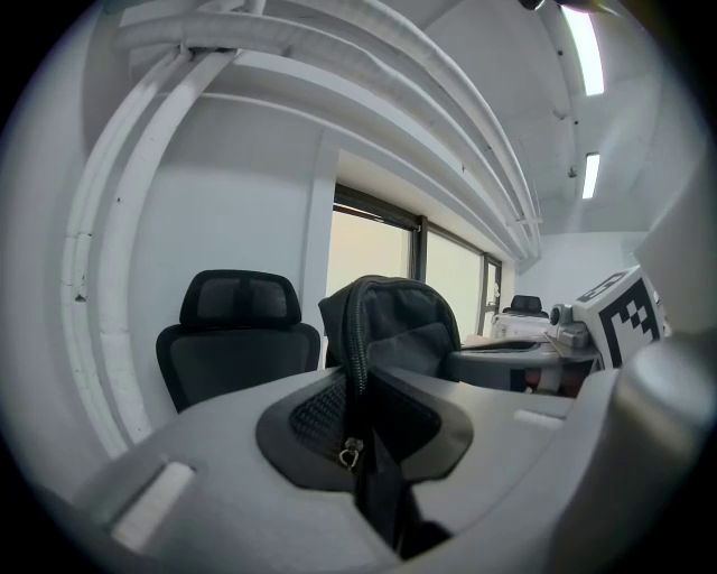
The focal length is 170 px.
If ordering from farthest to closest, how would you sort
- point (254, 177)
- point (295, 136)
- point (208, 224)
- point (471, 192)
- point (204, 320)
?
point (471, 192)
point (295, 136)
point (254, 177)
point (208, 224)
point (204, 320)

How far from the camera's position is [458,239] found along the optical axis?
1796 millimetres

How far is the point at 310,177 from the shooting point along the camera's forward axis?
62.1cm

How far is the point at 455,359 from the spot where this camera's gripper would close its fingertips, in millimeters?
93

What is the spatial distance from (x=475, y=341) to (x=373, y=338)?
5.188 feet

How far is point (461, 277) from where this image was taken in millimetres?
1927

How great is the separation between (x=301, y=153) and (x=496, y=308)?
376.4 cm

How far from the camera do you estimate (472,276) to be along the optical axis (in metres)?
2.131

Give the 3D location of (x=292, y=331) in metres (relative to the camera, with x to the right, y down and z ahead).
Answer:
(-0.233, 0.159, 0.565)

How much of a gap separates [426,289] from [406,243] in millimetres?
1323

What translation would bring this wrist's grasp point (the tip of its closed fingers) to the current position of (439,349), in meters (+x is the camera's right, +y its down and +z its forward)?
(0.073, 0.010, 0.045)

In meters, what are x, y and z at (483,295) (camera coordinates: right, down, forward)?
(1.947, 0.141, 2.297)

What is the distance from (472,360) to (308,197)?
0.721 meters

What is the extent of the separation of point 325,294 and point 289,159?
0.579 meters

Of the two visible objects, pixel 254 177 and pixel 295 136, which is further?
pixel 295 136

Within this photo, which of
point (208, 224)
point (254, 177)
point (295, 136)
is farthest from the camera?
point (295, 136)

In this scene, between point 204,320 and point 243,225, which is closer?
point 204,320

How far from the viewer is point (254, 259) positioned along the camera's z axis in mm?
537

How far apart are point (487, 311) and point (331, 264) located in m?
2.842

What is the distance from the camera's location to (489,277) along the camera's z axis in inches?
98.43

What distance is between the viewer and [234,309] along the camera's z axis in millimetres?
450

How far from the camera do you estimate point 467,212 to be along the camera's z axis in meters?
1.347

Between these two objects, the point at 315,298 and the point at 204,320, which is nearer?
the point at 204,320

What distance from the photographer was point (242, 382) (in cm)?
41.9

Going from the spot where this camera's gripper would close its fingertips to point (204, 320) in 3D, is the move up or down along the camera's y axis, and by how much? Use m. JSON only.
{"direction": "down", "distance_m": 0.043}

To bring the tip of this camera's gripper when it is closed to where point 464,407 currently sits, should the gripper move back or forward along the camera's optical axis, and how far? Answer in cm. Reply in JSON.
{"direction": "back", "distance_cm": 5.4}

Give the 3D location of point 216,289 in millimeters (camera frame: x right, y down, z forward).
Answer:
(-413, 10, 408)
